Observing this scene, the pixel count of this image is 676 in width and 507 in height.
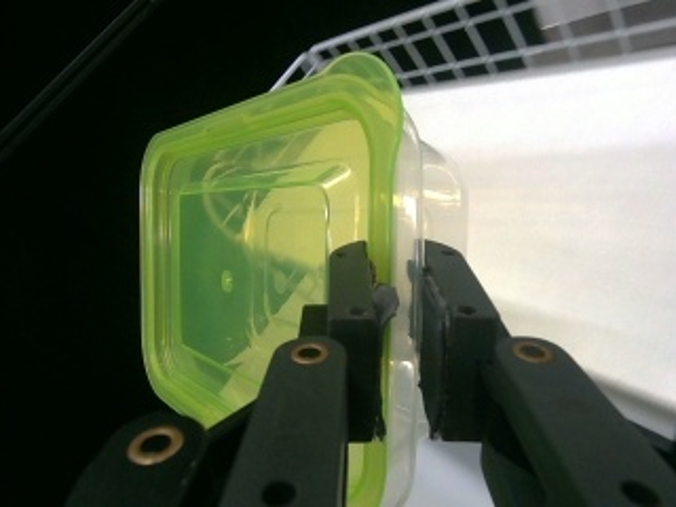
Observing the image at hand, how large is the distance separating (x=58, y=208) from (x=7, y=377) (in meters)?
0.41

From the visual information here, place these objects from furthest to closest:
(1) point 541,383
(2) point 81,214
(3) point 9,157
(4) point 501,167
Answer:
(2) point 81,214 > (3) point 9,157 > (4) point 501,167 > (1) point 541,383

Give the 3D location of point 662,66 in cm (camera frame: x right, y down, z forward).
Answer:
(14.7, -8.5, 20.2)

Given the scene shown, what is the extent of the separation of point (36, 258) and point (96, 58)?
1.524ft

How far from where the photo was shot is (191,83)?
1139mm

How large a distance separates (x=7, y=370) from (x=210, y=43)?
2.971ft

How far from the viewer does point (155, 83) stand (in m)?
1.09

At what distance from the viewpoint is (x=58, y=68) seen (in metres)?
0.99

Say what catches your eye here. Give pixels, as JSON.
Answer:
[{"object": "container", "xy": [265, 263]}]

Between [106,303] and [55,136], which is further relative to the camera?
[106,303]

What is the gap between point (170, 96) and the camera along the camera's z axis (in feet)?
3.67

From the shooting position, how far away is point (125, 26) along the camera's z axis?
102.8cm

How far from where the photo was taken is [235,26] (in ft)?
3.80

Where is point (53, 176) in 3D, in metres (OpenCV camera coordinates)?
(-0.626, -0.170, 1.027)

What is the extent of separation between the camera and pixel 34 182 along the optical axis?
1.01 metres

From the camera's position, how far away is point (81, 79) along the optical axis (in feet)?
3.30

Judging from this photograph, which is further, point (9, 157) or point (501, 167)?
point (9, 157)

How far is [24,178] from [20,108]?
0.14m
